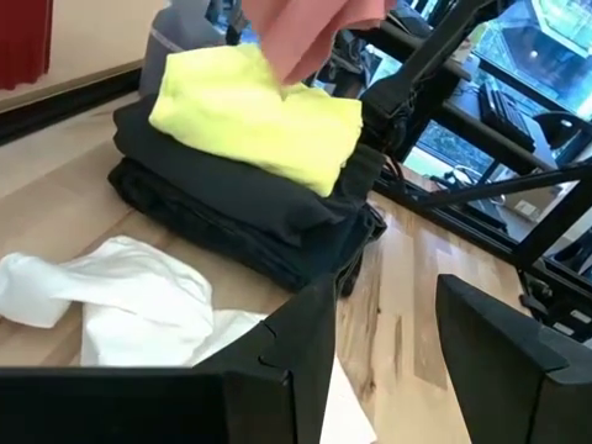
Which half of the frame is the better place to drop a tool that must not touch the part of the white cloth seen at x=152, y=326, left or right?
Answer: Right
If a spotlight crossed the photo starting at the right edge, would it light the white cloth seen at x=152, y=326 before or after lighting the centre?
Answer: After
